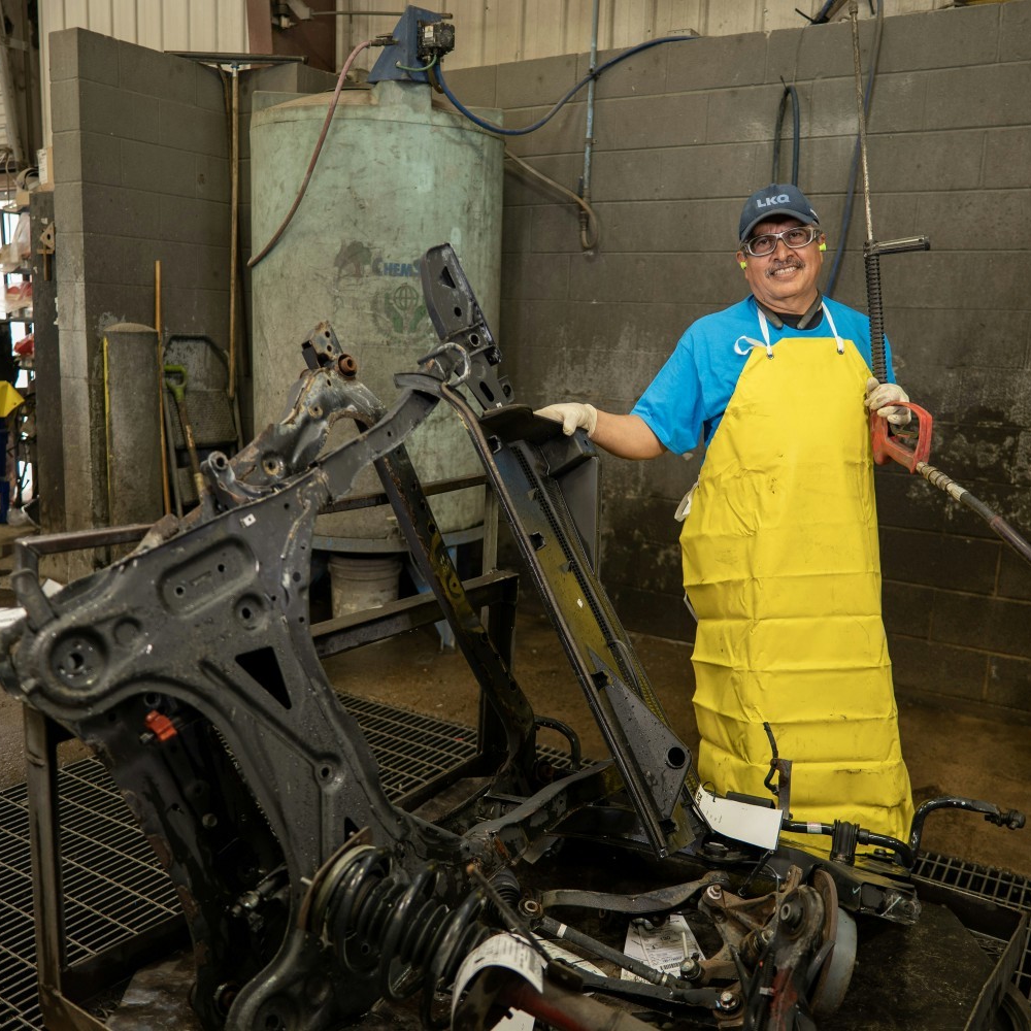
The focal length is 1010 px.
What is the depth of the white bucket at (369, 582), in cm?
434.4
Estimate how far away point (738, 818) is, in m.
2.014
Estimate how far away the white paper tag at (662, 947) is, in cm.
189.1
